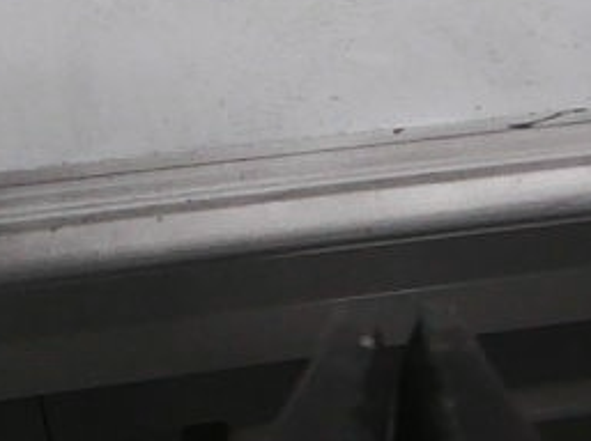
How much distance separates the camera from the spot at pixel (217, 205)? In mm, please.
201 mm, roughly.
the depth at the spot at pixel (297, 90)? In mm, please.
Maybe 205 mm.
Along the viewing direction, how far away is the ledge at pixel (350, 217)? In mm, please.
Roughly 199 mm.
